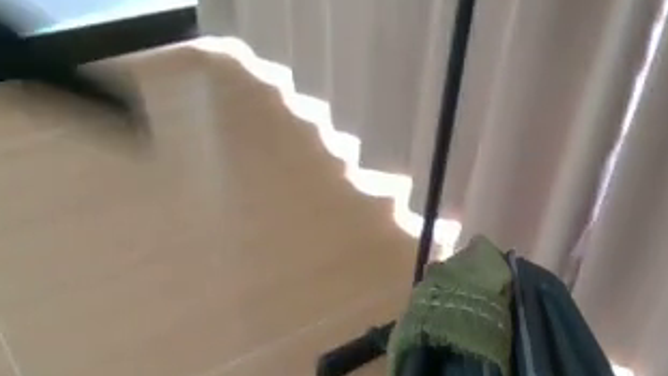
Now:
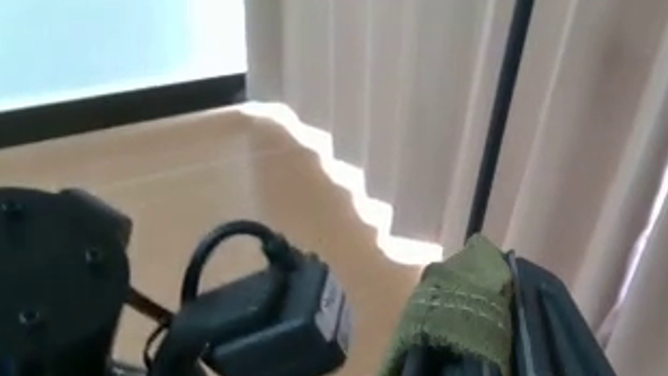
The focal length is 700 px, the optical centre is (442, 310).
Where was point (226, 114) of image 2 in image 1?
[179, 51]
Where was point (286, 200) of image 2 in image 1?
[250, 137]
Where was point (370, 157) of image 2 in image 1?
[334, 89]
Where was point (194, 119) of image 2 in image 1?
[148, 56]
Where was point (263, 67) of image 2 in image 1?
out of view
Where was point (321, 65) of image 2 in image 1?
out of view
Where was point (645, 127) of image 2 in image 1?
[611, 40]
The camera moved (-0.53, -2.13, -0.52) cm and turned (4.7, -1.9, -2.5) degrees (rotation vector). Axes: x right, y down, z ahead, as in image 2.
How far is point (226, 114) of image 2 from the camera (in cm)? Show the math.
In image 1: (179, 51)
Lens distortion: small
With the camera's turn undone = (179, 51) rotated by (-4.7, 1.9, 2.5) degrees = (222, 107)
Parallax in y = 107 − 114 = -7 px, too small to triangulate
Depth by eye ≈ 187.5 cm
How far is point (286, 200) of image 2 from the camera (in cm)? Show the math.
In image 1: (250, 137)
Lens distortion: small
With the camera's turn undone = (250, 137) rotated by (-4.7, 1.9, 2.5) degrees = (284, 191)
Parallax in y = 191 − 200 = -9 px, too small to triangulate
Depth by eye ≈ 161.6 cm
